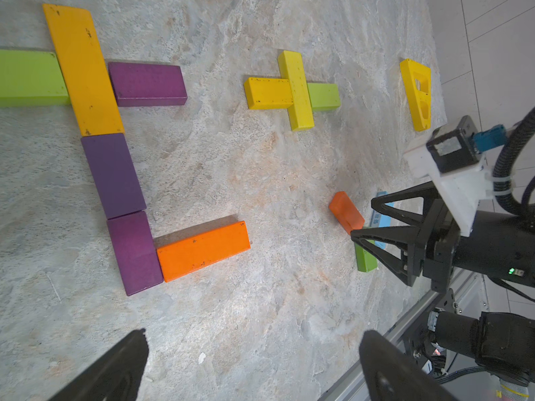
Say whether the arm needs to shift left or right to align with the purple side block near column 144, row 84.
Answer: left
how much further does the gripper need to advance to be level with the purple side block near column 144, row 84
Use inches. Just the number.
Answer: 5.9
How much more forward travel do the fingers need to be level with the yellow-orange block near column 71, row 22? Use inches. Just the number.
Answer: 5.6
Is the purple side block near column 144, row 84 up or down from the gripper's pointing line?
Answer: up
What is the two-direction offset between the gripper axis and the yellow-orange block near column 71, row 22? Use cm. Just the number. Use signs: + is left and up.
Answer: 13.4, 12.9
